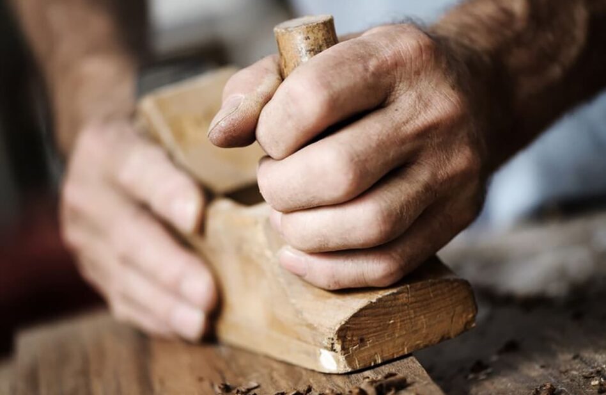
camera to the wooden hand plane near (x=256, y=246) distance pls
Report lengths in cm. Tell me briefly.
The distance between the lens and the wooden hand plane near (x=256, y=246) is 57.5 centimetres.

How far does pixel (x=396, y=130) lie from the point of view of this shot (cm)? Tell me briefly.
Pixel (x=396, y=130) sits 50.7 centimetres from the camera.

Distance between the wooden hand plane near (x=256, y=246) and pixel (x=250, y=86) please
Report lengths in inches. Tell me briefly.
The straight-line distance between the wooden hand plane near (x=256, y=246) and pixel (x=250, y=86) is 3.8 inches.

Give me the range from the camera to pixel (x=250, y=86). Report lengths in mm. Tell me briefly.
In this image, the depth of pixel (x=250, y=86) is roughly 512 millimetres.

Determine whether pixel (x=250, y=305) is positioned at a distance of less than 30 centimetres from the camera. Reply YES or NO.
NO

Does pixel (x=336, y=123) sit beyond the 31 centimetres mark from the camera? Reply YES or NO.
YES

